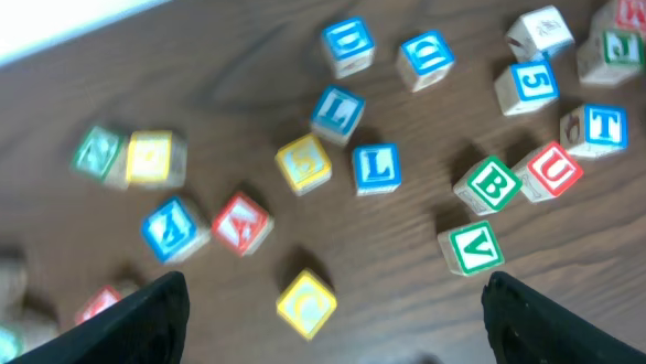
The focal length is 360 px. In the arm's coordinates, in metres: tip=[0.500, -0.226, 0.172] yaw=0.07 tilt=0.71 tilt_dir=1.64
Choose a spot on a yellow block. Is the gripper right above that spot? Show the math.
Yellow block: pixel (307, 303)
Spot straight below the gripper: (330, 271)
Offset right in the picture ≈ -0.015 m
Offset up in the picture ≈ -0.019 m
Picture right, in the arm's axes = (cos(yaw), sin(yaw)) = (cos(0.07), sin(0.07)) = (0.998, 0.070)
Picture up, in the arm's axes = (-sin(yaw), cos(yaw)) = (-0.070, 0.998)
Move = offset right × picture right + offset up × picture up = -0.015 × (0.998, 0.070) + (-0.019) × (-0.070, 0.998) = (-0.014, -0.020) m
Goal = tip + move = (0.500, -0.226) + (-0.014, -0.020) = (0.486, -0.246) m
Length of the move = √((-0.014)² + (-0.020)²) = 0.024 m
Lined up (within 0.02 m)? 0.024 ≥ 0.02, so no
